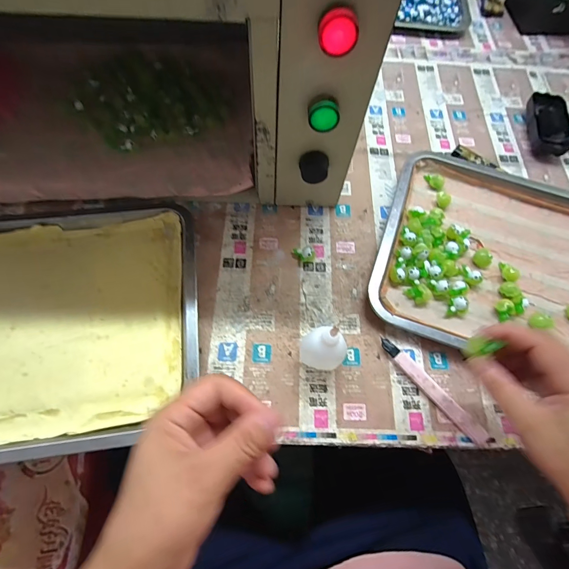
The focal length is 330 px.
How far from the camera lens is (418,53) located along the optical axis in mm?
552

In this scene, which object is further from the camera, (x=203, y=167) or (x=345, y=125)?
(x=203, y=167)

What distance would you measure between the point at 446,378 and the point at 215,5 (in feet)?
1.264

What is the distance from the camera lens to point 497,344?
26.5cm

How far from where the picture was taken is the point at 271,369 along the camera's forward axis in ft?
1.120

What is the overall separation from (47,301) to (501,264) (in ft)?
1.735

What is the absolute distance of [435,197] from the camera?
43.2cm

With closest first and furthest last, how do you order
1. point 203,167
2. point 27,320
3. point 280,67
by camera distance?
point 280,67 → point 27,320 → point 203,167

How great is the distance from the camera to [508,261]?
0.403 m

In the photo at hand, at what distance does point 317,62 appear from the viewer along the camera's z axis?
258mm

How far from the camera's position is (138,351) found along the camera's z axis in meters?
0.341

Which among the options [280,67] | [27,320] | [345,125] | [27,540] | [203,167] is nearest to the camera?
[280,67]

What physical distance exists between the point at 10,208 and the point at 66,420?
0.277 meters

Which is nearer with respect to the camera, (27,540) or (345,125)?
(345,125)

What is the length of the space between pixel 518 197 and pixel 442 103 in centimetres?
19.3

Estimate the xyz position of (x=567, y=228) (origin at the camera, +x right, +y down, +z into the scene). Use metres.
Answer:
(0.363, -0.072, 0.418)

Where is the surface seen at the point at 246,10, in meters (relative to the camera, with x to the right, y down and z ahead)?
(-0.027, -0.189, 0.226)

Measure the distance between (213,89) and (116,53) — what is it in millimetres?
151

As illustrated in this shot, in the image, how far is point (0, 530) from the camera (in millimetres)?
482

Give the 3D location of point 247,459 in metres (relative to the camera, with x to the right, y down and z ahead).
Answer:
(-0.022, 0.104, 0.194)

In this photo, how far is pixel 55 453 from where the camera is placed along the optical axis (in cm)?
28.6

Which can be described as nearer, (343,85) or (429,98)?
(343,85)

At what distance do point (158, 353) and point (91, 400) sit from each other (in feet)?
0.238
